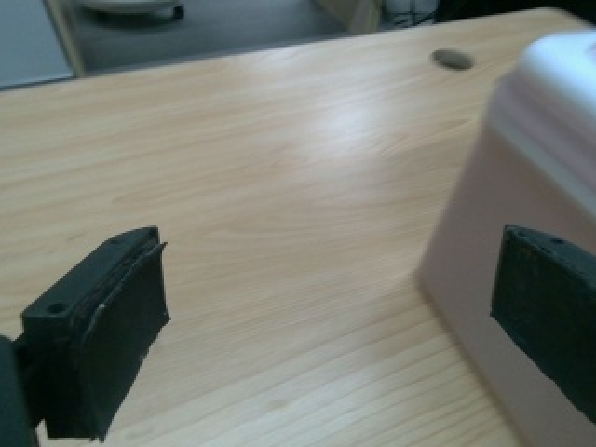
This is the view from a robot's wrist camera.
Operator: depth of pixel (146, 71)
[meters] Use a full sentence.
Robot: Pixel (146, 71) sits 0.414 meters from the camera.
Operator: depth of pixel (10, 75)
[meters] Use a full sentence.
Robot: Pixel (10, 75) sits 1.290 meters from the camera.
Operator: depth of pixel (287, 231)
[meters] Use a full sentence.
Robot: Pixel (287, 231) sits 0.288 meters from the camera.
Operator: depth of pixel (17, 293)
[meters] Use a full sentence.
Robot: Pixel (17, 293) sits 0.244 meters from the camera.
Operator: depth of pixel (580, 293)
[meters] Use a full sentence.
Robot: Pixel (580, 293) sits 0.072 meters from the camera.
Operator: depth of pixel (593, 388)
[meters] Use a full sentence.
Robot: Pixel (593, 388) sits 0.070 meters from the camera.
Operator: Between pixel (10, 75) and pixel (146, 71), how far is it (meters)? Use a full sentence.
Robot: The segment joining pixel (146, 71) and pixel (10, 75) has a length of 1.224 meters.
Operator: Along the viewing direction, how far away is pixel (438, 379) (meters)? Use a full sentence.
Robot: Measured from the camera, pixel (438, 379) is 0.230 meters away.
